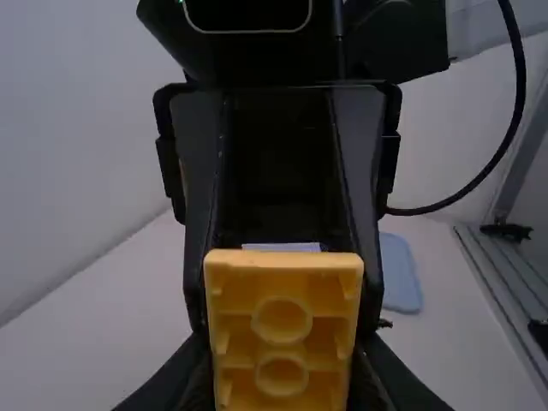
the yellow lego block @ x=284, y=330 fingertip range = 1.0 in
